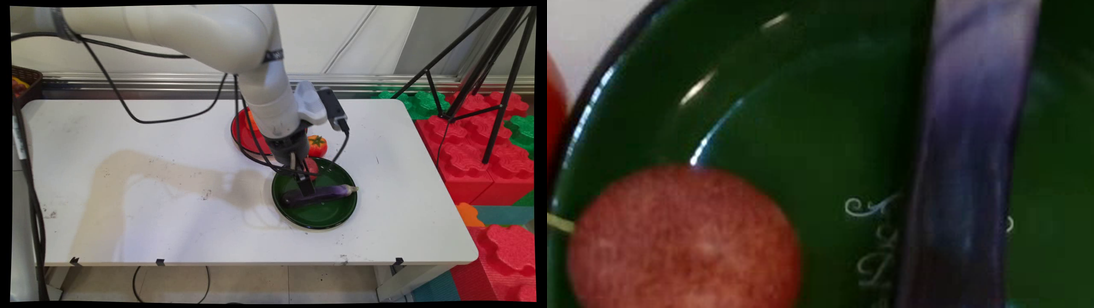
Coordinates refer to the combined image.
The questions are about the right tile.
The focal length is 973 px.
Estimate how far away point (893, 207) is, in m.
0.318
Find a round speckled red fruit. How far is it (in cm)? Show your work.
Position in the image: (683, 265)
Opposite edges: (569, 246), (799, 285)
Size in pixels = √((799 - 569)² + (285 - 246)²) = 233 px
Physical size ≈ 6.6 cm
Depth = focal length × physical size / size in pixels = 973 × 6.6 / 233 = 27.6 cm
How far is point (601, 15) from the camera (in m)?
0.330
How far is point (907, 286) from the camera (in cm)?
28.3
